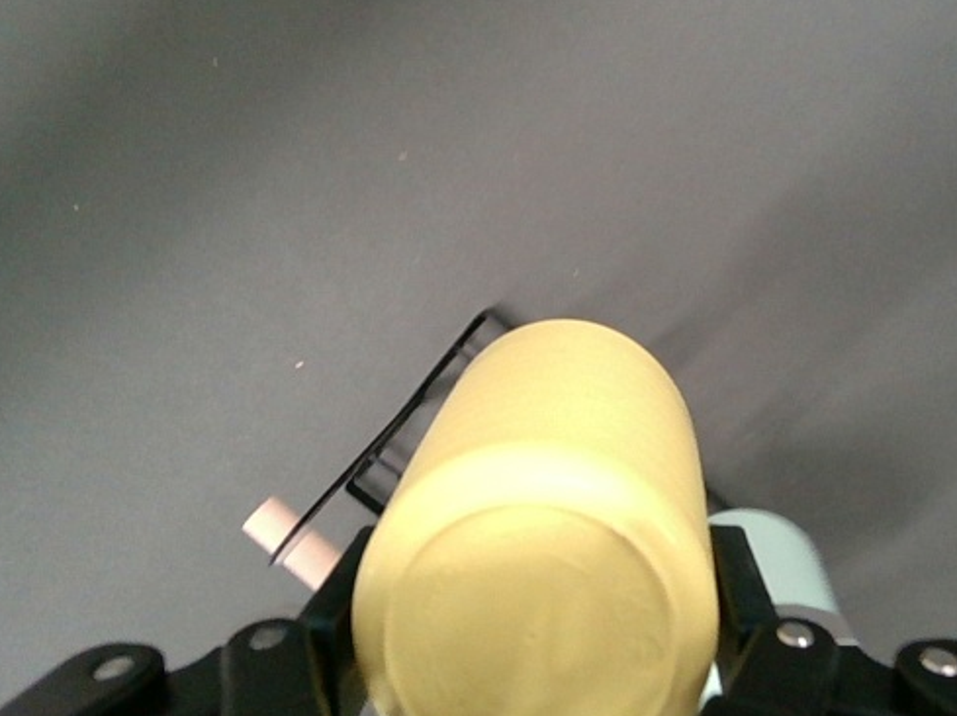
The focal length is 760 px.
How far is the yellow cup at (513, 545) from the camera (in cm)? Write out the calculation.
True size ≈ 5.4 cm
Edges: (370, 545), (709, 545)
Apparent size = 709 - 370 = 339 px
Depth = focal length · true size / apparent size = 760 · 5.4 / 339 = 12.1 cm
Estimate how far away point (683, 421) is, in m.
0.161
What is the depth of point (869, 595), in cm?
43.0
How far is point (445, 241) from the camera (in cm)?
41.0
